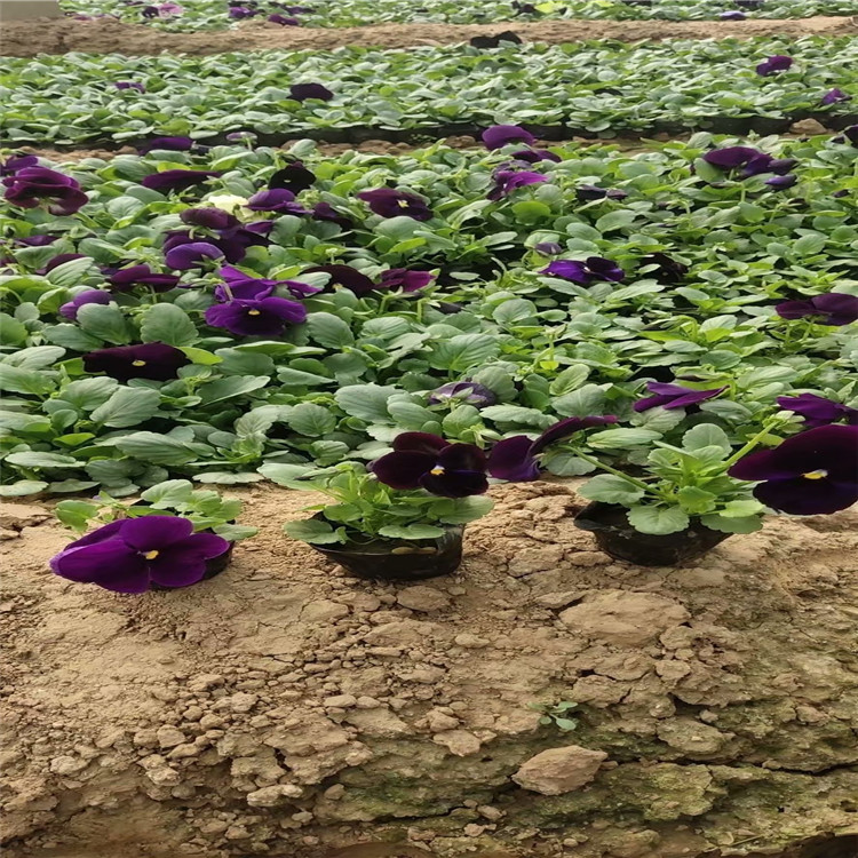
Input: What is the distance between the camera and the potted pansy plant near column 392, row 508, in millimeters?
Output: 789 millimetres
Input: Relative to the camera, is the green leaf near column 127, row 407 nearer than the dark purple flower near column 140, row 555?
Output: no
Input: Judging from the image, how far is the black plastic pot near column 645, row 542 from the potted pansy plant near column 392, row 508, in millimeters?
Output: 138 millimetres
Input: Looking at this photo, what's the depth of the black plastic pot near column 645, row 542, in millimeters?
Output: 792 millimetres
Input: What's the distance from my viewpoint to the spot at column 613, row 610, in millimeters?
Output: 774 millimetres
